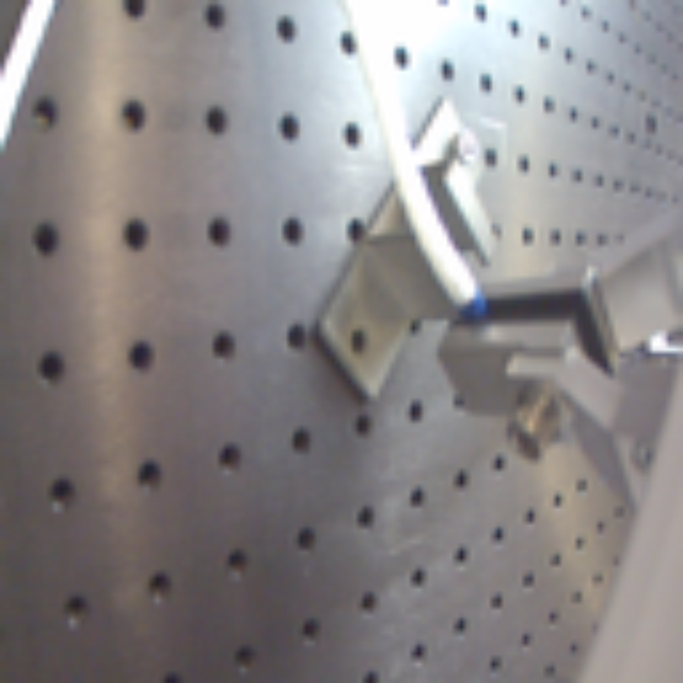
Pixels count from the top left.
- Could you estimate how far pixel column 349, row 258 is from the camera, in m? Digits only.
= 0.183
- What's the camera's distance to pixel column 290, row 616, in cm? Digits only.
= 17.2
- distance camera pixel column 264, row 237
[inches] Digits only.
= 6.4
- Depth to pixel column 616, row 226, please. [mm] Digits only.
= 298
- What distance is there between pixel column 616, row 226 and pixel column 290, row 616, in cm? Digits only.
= 24.5
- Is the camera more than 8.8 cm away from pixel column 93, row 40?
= yes
